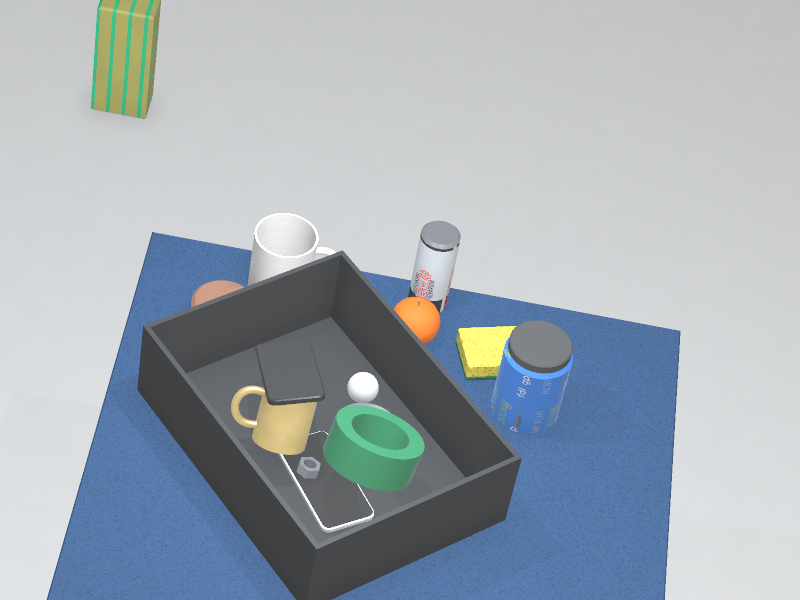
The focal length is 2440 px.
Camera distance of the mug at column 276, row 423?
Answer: The depth is 3.0m.
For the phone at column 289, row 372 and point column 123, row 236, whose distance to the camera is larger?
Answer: Point column 123, row 236 is the more distant one.
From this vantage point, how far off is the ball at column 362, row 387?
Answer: That's 3.1m.
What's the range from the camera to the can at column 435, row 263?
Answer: The camera is 3.2m from the can at column 435, row 263.
